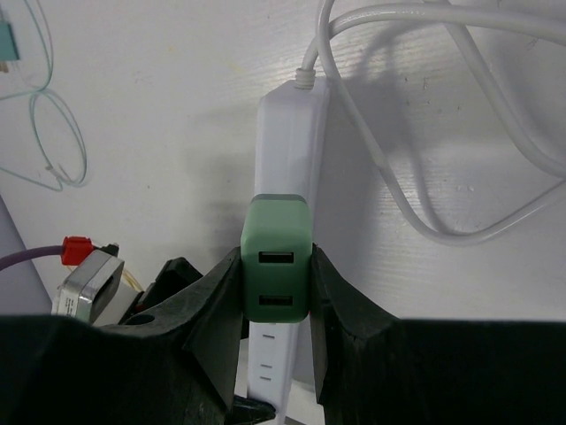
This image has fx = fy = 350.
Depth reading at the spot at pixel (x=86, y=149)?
around 426 mm

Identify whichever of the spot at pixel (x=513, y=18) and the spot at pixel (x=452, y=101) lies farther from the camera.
the spot at pixel (x=452, y=101)

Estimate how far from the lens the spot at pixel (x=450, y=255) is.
around 222 mm

